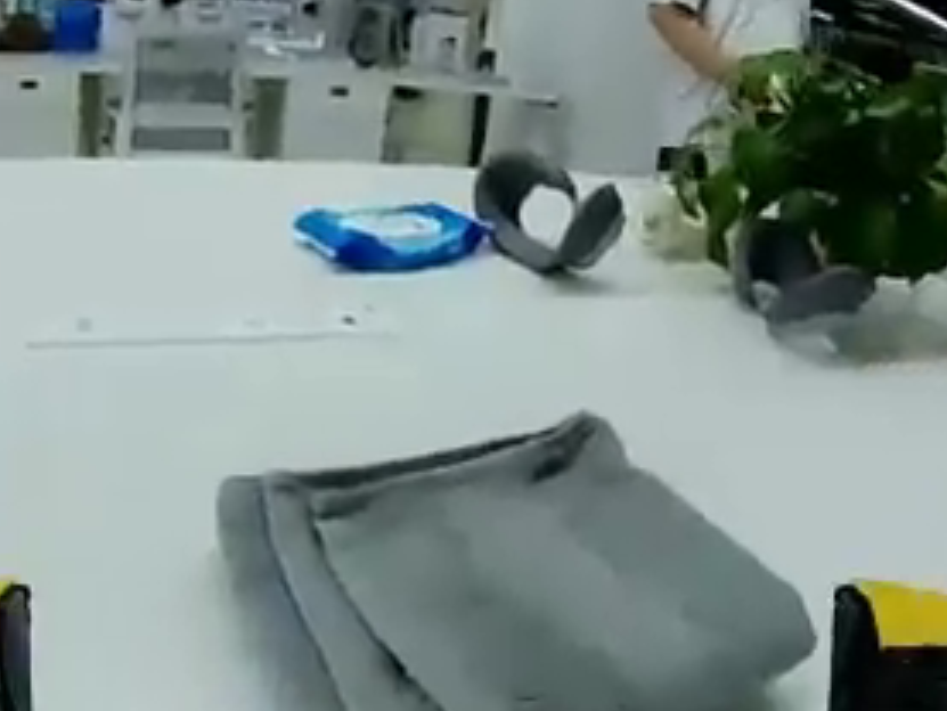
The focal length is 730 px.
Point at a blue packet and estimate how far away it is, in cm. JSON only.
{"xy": [367, 237], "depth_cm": 66.2}
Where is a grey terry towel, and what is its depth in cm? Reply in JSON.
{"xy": [480, 620], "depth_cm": 22.2}
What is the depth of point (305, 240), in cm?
73.8
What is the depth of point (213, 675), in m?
0.23
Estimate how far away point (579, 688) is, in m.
0.19
